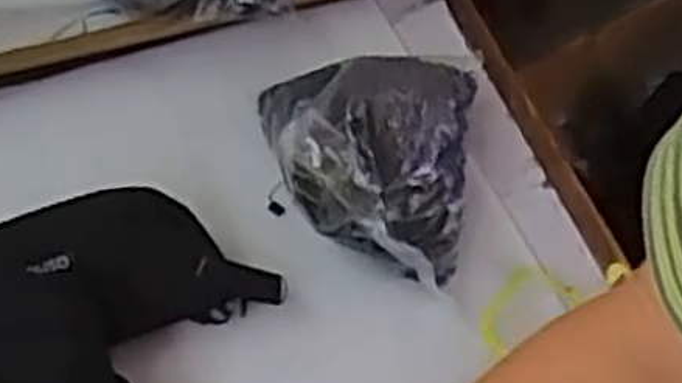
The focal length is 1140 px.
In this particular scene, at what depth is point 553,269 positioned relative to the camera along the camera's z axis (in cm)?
68.9

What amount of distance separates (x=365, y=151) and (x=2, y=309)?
0.217m

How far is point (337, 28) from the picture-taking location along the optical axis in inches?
32.56

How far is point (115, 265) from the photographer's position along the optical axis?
65.2cm

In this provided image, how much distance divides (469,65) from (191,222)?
22.0 centimetres

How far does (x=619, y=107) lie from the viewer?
3.735 feet

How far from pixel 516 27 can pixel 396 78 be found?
1142 mm

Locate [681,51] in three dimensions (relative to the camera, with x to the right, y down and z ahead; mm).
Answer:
(326, -136, 1139)

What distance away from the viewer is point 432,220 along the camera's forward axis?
0.675m

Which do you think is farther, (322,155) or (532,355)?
(322,155)

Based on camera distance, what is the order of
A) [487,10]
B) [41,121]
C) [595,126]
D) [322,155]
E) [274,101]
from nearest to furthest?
[322,155] < [274,101] < [41,121] < [595,126] < [487,10]

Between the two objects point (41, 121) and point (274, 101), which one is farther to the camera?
point (41, 121)

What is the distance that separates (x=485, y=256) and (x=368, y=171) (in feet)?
0.310

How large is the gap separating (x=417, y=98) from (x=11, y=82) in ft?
0.923

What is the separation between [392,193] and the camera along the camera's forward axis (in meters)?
0.654

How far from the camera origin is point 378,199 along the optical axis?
2.125ft

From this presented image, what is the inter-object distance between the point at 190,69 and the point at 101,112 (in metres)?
0.071

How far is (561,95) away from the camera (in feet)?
3.544

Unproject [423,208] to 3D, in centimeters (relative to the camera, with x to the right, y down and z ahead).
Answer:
(4.7, 0.9, 67.0)

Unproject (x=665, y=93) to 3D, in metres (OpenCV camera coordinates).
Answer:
(0.311, -0.096, 1.143)

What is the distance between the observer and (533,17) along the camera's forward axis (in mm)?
1859

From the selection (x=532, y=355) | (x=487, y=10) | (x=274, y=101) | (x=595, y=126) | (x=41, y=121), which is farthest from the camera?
(x=487, y=10)

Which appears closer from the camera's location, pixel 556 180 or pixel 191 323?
pixel 191 323
